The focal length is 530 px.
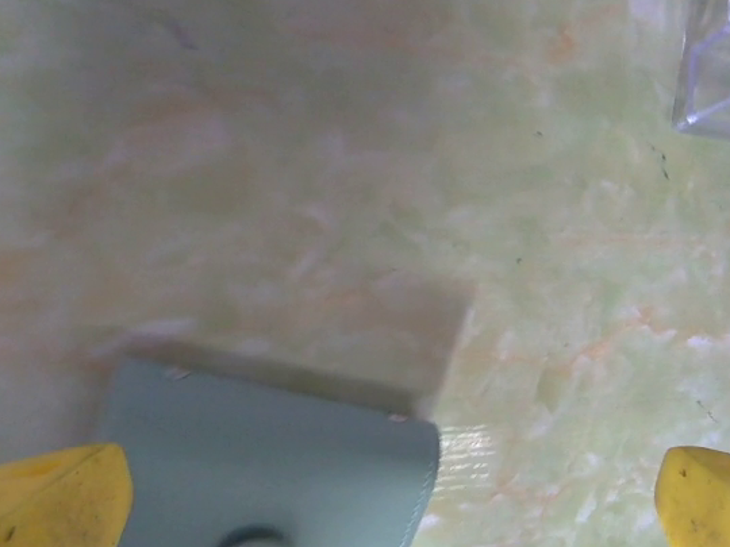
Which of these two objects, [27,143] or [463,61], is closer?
[27,143]

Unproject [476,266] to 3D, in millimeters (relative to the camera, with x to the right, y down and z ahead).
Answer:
(41, -2, 194)

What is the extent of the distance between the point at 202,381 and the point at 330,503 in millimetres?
55

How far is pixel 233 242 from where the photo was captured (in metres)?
0.17

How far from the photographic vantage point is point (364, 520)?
169 mm

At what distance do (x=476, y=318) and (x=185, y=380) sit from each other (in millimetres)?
104

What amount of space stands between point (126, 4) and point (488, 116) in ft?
0.39

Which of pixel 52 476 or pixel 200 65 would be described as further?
pixel 200 65

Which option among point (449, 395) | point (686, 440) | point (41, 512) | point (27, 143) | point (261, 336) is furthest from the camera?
point (686, 440)

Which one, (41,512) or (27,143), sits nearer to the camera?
(41,512)

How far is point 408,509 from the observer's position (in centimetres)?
17.4

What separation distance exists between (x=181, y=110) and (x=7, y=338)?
80 millimetres

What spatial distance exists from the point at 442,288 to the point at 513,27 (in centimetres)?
9.5

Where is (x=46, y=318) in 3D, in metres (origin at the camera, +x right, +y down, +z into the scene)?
(-0.090, 0.013, 0.152)

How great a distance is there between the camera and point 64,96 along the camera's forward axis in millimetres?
145

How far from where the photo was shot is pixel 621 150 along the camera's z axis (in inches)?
8.16

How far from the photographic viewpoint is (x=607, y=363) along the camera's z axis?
0.22 metres

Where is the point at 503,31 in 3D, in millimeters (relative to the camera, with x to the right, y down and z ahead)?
(49, -85, 183)

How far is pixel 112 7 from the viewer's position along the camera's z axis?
14.5 centimetres

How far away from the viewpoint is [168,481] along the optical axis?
14.8 cm

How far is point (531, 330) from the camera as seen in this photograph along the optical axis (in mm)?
207

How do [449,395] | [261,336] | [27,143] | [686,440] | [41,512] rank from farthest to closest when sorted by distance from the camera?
[686,440], [449,395], [261,336], [27,143], [41,512]
